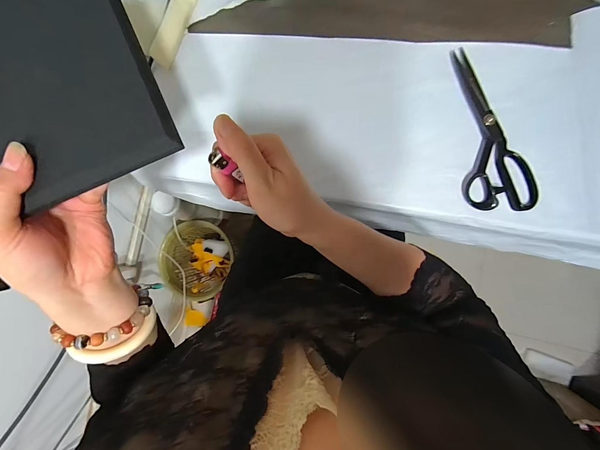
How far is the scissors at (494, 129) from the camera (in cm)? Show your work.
Opposite edges: (463, 49), (476, 209)
True span across the line of sight ≈ 23.1 cm
Apparent span = √((476 - 463)² + (209 - 49)²) = 161 px
Focal length ≈ 280 px
Depth = focal length · true span / apparent span = 280 · 23.1 / 161 = 40.2 cm
